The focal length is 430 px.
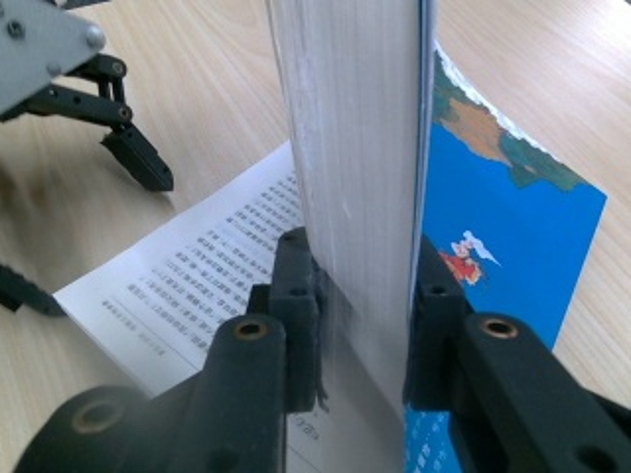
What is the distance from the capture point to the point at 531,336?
0.223 feet

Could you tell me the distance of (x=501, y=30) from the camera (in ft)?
1.203

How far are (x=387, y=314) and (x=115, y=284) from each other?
7.31 inches

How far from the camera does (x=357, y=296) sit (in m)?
0.086

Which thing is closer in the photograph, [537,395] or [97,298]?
[537,395]

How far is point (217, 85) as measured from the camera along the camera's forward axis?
0.997ft

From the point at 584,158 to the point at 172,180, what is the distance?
28.0 centimetres

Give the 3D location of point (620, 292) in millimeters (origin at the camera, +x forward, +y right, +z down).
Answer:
(253, 181, 33)

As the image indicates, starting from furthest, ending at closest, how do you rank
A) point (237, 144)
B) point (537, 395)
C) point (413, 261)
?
1. point (237, 144)
2. point (413, 261)
3. point (537, 395)

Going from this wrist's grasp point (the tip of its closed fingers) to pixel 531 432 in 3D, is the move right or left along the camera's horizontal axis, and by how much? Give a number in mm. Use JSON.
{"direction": "right", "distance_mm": 17}

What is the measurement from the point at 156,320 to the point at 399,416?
16.3 centimetres

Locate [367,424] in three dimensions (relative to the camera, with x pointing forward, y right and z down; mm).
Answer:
(94, 11, 41)

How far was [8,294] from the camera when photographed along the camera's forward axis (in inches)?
7.37

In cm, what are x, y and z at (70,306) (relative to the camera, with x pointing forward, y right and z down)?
(21.6, -12.5, 3.6)

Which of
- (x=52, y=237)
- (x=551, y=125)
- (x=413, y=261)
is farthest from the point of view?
(x=551, y=125)

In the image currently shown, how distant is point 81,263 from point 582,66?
1.318 ft

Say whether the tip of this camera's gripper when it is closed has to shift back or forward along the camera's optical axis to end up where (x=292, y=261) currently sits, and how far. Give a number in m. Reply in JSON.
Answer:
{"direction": "back", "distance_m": 0.022}

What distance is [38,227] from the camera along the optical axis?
9.31 inches

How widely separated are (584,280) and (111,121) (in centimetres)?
28.1

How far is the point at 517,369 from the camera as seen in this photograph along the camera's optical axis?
0.197 feet

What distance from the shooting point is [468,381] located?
7.2 cm

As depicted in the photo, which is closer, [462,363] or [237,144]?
[462,363]

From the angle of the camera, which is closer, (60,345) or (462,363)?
(462,363)

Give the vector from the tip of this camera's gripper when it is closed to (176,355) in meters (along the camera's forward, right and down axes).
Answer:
(0.099, -0.077, 0.053)

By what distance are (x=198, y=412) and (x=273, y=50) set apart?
32.2cm

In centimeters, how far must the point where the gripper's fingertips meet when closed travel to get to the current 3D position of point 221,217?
15.4

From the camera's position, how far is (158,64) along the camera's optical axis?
0.308 metres
